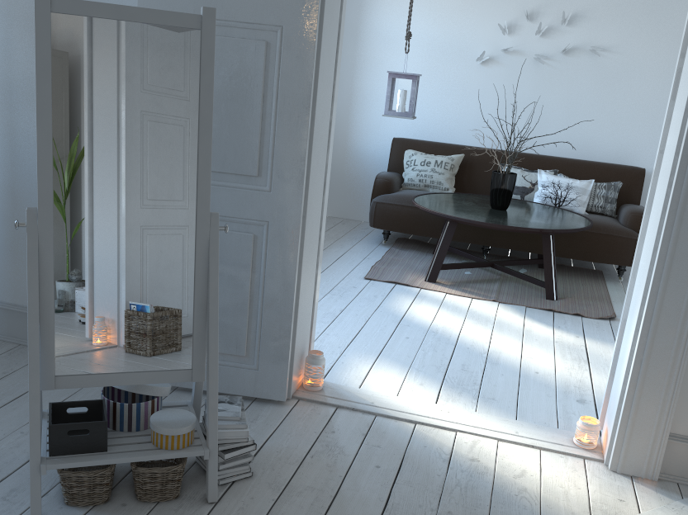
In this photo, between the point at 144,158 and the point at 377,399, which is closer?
the point at 144,158

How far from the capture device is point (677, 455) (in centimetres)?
272

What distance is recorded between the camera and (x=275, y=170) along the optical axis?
279cm

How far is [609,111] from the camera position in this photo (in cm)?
625

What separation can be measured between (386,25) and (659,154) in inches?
166

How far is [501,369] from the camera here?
3668 mm

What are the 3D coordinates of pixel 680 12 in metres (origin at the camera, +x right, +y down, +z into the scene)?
(2.70, -1.96, 5.96)

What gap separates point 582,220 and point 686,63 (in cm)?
275

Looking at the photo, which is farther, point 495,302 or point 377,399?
point 495,302

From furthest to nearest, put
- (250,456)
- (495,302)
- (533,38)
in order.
(533,38) → (495,302) → (250,456)

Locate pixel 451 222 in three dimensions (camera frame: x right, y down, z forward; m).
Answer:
(0.74, -0.24, 5.10)

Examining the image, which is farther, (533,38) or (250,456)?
(533,38)

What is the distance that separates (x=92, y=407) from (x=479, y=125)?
4961 mm

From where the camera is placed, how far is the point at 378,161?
684 cm

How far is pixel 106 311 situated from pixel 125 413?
36 centimetres

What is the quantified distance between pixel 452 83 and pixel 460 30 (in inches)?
17.5

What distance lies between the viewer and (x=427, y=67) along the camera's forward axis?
655 cm

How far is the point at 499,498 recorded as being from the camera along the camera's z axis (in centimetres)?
250

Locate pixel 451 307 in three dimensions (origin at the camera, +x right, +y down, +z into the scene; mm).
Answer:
(677, 316, 4612)

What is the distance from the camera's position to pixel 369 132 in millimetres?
6805

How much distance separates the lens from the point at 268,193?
2814 mm

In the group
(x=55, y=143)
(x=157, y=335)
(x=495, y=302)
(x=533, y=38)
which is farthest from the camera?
(x=533, y=38)

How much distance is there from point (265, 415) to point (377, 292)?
6.40 ft
